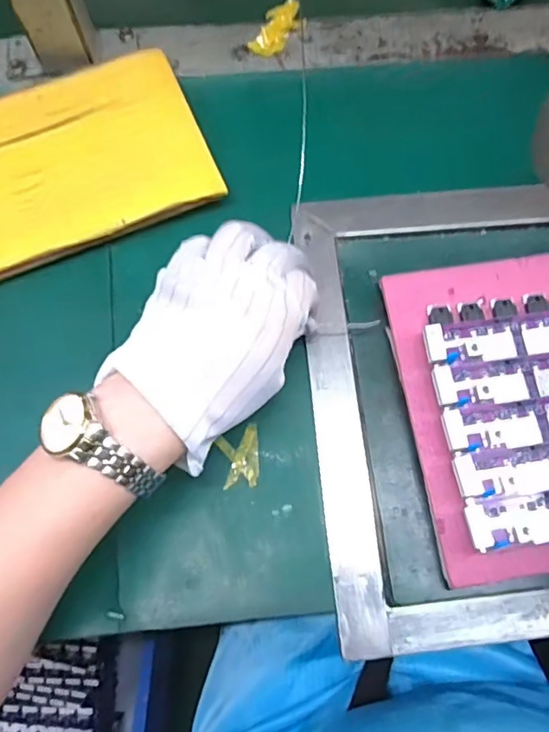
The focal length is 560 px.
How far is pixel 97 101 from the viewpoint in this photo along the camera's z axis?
411mm

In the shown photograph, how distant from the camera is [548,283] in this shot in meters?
0.370

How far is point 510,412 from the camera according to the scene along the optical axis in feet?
1.098

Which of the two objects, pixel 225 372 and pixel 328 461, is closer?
pixel 225 372

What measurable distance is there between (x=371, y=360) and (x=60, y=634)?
0.244 meters

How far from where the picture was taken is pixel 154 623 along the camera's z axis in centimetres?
31.8

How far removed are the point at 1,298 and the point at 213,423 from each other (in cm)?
19.7

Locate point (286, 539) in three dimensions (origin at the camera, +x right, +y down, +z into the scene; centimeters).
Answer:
(0.8, 10.3, 33.0)

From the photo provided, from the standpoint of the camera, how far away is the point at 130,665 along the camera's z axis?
97.2cm

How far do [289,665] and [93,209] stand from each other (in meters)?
0.377

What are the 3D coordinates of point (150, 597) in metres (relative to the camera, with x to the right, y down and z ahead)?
(-0.070, 0.132, 0.321)

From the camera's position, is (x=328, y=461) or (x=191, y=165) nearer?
(x=328, y=461)

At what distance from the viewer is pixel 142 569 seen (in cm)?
32.7

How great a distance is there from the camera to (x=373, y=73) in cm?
43.8

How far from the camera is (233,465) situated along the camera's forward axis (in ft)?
1.129

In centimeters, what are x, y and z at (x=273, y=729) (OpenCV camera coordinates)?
(0.0, 27.7, 42.6)

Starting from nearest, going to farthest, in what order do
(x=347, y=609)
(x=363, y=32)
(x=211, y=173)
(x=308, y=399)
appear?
(x=347, y=609), (x=308, y=399), (x=211, y=173), (x=363, y=32)

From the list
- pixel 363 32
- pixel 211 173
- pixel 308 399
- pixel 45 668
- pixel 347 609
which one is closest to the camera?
pixel 347 609

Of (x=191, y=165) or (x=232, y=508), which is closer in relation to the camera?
(x=232, y=508)

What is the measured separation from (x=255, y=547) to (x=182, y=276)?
6.39 inches

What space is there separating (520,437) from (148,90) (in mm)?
355

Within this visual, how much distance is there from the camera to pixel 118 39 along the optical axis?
442 millimetres

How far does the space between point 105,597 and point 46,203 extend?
0.259 m
